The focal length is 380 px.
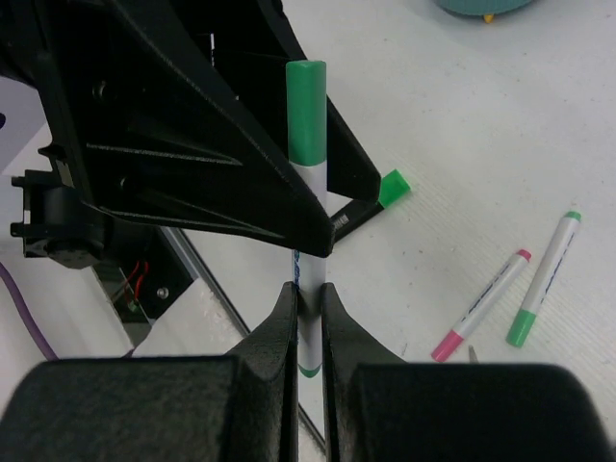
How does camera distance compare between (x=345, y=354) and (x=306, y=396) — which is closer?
(x=345, y=354)

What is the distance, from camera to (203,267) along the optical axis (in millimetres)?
448

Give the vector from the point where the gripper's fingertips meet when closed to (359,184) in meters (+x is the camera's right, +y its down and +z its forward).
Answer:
(0.021, -0.041, 0.016)

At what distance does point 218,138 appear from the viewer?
105 mm

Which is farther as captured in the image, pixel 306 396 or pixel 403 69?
pixel 403 69

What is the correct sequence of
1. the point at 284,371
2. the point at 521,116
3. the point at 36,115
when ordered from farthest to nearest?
the point at 36,115
the point at 521,116
the point at 284,371

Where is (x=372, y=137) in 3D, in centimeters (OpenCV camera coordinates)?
(6.0, -10.6, 40.2)

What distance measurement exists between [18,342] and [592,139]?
0.729m

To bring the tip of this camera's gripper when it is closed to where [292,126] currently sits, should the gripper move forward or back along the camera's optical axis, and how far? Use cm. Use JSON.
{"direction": "back", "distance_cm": 3.6}

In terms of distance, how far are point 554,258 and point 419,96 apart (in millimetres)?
204

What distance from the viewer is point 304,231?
0.115 metres

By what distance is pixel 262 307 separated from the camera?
0.407 meters

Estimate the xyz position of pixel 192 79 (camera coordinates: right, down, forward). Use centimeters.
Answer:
(-3.2, -4.1, 9.8)

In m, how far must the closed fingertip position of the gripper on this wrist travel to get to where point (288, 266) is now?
0.259

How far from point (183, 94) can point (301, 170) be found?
39 mm

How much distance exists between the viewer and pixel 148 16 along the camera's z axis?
0.312 ft

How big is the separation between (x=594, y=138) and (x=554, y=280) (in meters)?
0.131

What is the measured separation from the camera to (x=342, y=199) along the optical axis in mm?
399

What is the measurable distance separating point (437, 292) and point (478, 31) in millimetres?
270

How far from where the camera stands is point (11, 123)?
1.844 feet

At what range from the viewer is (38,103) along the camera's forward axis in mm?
565

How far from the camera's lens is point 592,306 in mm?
304

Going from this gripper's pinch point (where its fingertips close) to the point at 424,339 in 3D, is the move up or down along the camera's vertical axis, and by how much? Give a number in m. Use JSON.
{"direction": "down", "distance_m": 0.075}

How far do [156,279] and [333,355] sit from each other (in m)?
0.419

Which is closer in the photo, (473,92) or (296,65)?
(296,65)

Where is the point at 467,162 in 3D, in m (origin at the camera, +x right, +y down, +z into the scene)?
(0.145, -0.072, 0.362)

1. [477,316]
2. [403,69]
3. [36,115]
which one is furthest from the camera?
[36,115]
